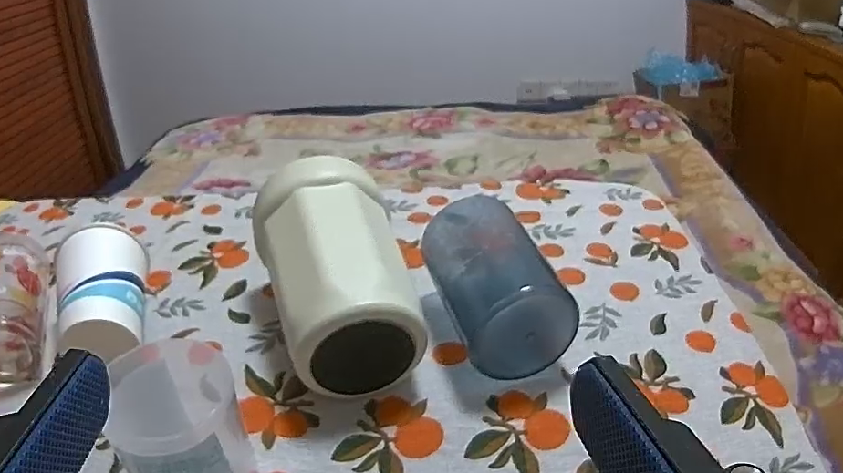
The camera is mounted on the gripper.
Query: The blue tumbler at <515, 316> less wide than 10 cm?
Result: yes
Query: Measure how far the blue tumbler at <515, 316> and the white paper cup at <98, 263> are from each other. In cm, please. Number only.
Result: 24.4
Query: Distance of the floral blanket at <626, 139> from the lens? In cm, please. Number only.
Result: 118.4
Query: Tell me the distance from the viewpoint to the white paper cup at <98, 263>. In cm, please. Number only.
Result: 32.5
